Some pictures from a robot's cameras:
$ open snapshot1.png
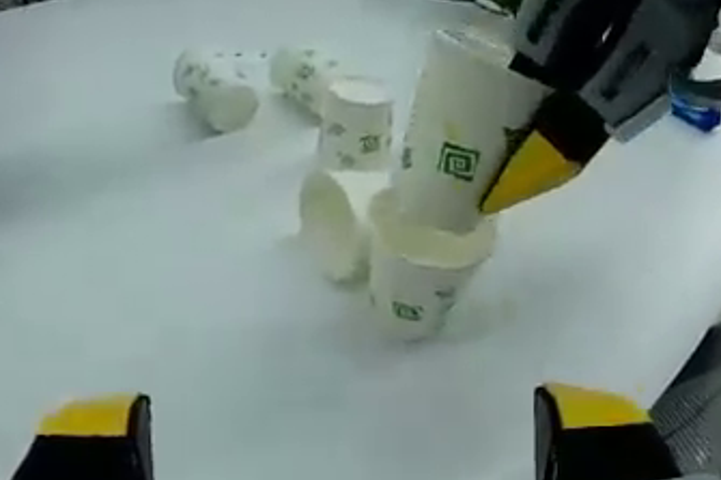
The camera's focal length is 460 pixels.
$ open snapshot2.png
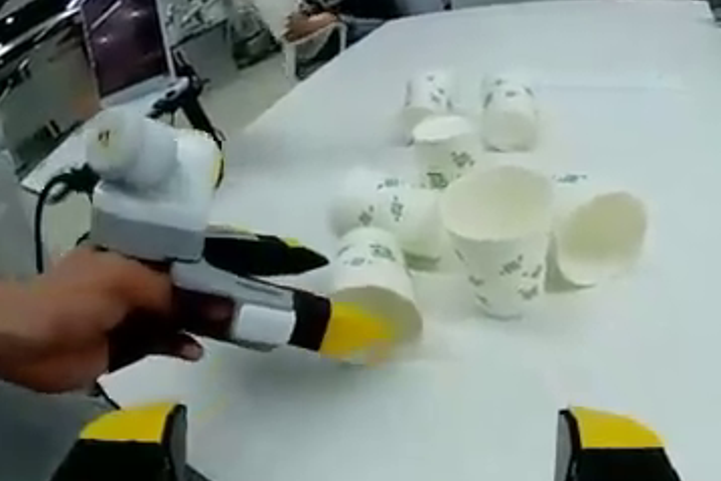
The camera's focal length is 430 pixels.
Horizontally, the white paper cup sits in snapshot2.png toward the right.
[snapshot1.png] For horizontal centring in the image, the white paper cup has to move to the left.
